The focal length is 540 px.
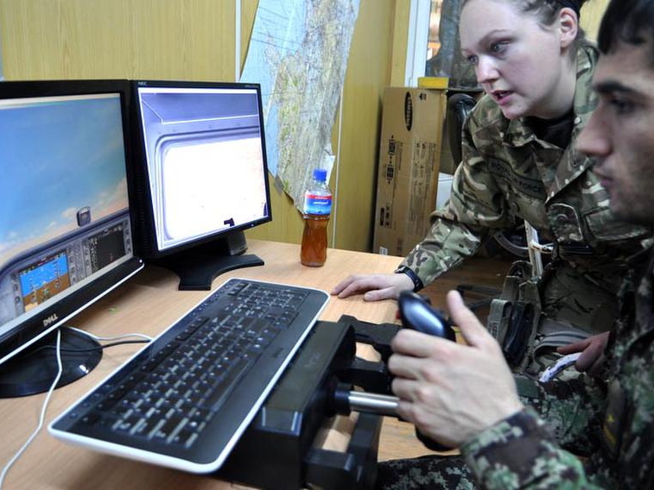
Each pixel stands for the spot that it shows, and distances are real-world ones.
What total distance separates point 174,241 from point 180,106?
264mm

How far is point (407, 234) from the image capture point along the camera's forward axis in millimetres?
3336

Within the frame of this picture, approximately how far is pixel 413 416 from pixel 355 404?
0.27 ft

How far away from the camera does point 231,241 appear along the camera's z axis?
1.33 meters

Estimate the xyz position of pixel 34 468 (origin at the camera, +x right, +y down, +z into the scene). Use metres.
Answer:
(-0.32, 0.24, 0.57)

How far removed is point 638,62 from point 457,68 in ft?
11.2

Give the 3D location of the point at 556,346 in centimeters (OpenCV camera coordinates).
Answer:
(59, 26, 140)

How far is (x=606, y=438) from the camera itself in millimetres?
778

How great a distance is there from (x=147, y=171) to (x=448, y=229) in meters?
0.91

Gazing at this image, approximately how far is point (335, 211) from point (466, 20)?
176 cm

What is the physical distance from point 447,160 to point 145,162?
287cm

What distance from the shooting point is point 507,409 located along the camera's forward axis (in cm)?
58

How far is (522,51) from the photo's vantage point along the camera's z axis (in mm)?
1176

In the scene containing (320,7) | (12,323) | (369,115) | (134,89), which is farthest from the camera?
(369,115)

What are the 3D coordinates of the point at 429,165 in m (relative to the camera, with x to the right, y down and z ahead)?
(0.60, -0.47, 3.19)

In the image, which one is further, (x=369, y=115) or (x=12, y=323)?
(x=369, y=115)

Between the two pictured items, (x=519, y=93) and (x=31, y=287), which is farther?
(x=519, y=93)

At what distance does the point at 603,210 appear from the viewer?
50.0 inches

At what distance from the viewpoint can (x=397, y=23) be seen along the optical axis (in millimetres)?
3689

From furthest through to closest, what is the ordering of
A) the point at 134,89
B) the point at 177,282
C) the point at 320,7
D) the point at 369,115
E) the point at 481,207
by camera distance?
the point at 369,115 → the point at 320,7 → the point at 481,207 → the point at 177,282 → the point at 134,89

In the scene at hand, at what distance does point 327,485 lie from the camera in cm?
58

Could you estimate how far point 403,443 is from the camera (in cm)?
178

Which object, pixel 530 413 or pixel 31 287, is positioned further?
pixel 31 287
